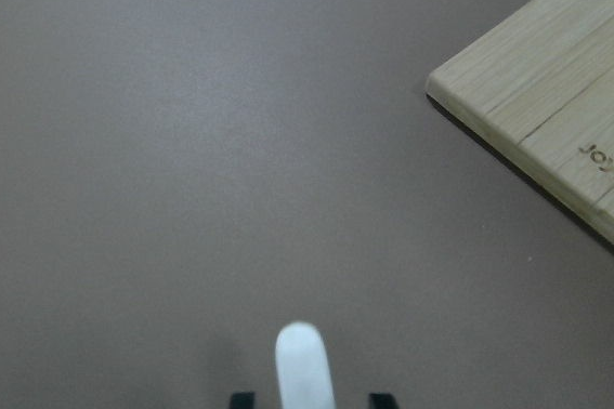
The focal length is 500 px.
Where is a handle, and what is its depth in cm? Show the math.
Location: (302, 366)
Endpoints: (276, 372), (329, 363)
Apparent size = √((329 - 276)² + (372 - 363)²) = 54 px
True size ≈ 2.4 cm
Depth = focal length × true size / apparent size = 500 × 2.4 / 54 = 22.2 cm
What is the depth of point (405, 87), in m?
0.31
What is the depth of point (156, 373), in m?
0.24
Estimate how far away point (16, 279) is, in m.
0.27
